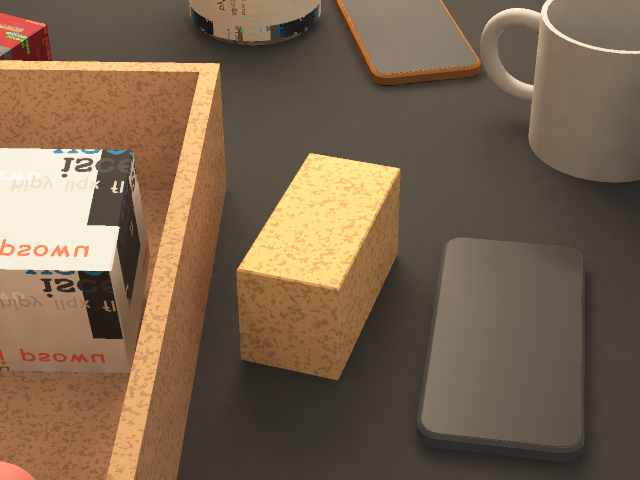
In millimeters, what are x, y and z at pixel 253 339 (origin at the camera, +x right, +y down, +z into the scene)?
(-30, 44, 590)

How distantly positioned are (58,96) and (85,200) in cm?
13.1

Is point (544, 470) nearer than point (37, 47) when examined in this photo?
Yes

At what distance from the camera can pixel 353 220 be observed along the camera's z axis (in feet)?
1.963

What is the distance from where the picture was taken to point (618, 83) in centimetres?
68.2

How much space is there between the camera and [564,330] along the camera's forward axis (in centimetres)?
60.3

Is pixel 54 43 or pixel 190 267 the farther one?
pixel 54 43

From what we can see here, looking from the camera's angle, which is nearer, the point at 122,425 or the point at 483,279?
the point at 122,425

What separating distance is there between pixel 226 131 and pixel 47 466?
0.276 meters

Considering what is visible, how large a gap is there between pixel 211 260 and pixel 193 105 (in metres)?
0.077

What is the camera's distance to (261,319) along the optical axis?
58.1 centimetres

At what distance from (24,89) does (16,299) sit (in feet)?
0.529

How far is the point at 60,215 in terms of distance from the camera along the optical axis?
0.558 m

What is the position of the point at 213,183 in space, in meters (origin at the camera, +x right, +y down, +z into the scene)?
(-0.053, -0.028, 0.654)

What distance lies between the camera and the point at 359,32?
845 mm

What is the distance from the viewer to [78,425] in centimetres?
56.2

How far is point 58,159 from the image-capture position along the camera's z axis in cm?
58.0
